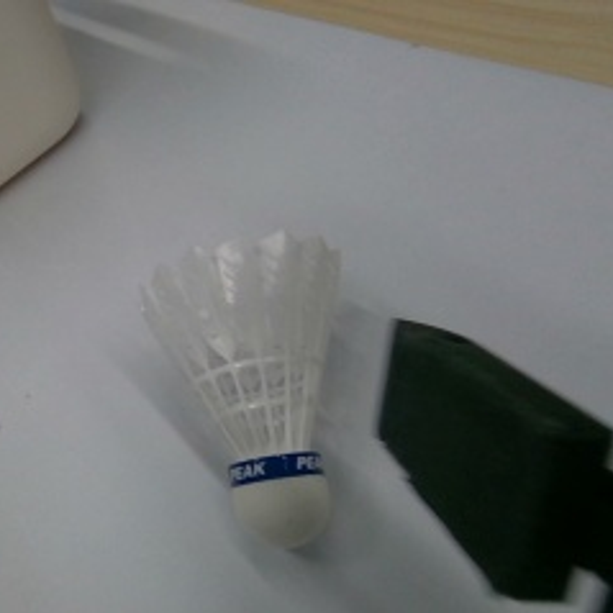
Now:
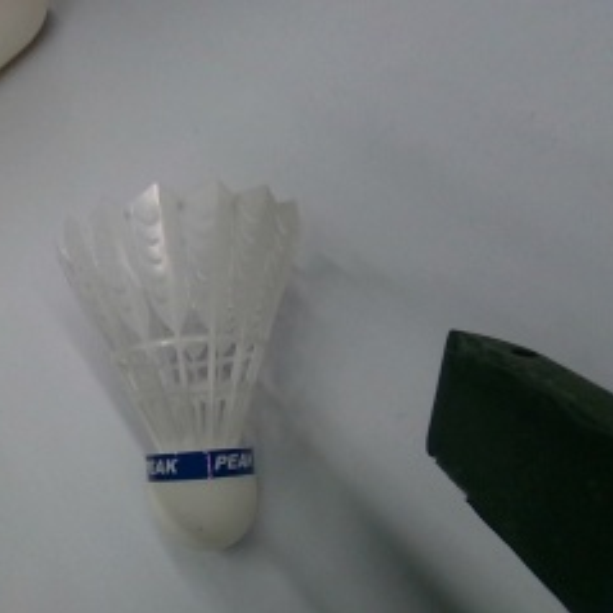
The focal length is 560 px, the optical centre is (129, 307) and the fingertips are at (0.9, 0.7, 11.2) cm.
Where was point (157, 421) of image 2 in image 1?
[240, 434]
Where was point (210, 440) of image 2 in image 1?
[289, 446]
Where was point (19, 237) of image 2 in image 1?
[71, 298]
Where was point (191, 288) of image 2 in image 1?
[269, 317]
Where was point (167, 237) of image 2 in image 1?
[248, 276]
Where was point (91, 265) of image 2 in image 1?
[181, 302]
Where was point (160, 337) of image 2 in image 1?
[243, 359]
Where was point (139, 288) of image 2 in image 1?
[225, 318]
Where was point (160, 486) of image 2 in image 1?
[246, 488]
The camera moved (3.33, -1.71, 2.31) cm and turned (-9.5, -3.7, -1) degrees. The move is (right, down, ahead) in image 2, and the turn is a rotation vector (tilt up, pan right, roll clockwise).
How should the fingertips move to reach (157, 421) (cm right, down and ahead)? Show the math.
In image 1: (240, 434)
Lens distortion: small
With the camera's turn undone = (240, 434) rotated by (9.5, 3.7, 1) degrees = (274, 342)
Disparity in x = 274 - 157 = 117 px
Pixels from centre = 274 - 129 = 145 px
Depth = (focal length * move right - pixels from centre * move ahead) / disparity = (560 * 3.33 - 145 * 2.31) / 117 = (1864.8 - 334.95) / 117 = 1529.85 / 117 = 13.1 cm
Right of the camera = (x - centre x) * depth / focal length = (157 - 129) * 13.1 / 560 = 0.7 cm
Down from the camera = (y - centre y) * depth / focal length = (421 - 307) * 13.1 / 560 = 2.7 cm
From the fingertips = (right, down, depth) - fingertips = (0.7, 2.7, 13.1) - (0.9, 0.7, 11.2) = (-0.2, 2.0, 1.9) cm
Between the fingers? no
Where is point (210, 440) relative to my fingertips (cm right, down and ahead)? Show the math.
In image 1: (289, 446)
Lens distortion: small
With the camera's turn undone = (289, 446) rotated by (9.5, 3.7, 1) degrees = (322, 355)
Disparity in x = 322 - 210 = 112 px
Pixels from centre = 322 - 129 = 193 px
Depth = (focal length * move right - pixels from centre * move ahead) / disparity = (560 * 3.33 - 193 * 2.31) / 112 = (1864.8 - 445.83) / 112 = 1418.97 / 112 = 12.7 cm
Right of the camera = (x - centre x) * depth / focal length = (210 - 129) * 12.7 / 560 = 1.8 cm
Down from the camera = (y - centre y) * depth / focal length = (440 - 307) * 12.7 / 560 = 3.0 cm
From the fingertips = (right, down, depth) - fingertips = (1.8, 3.0, 12.7) - (0.9, 0.7, 11.2) = (0.9, 2.3, 1.5) cm
Between the fingers? no
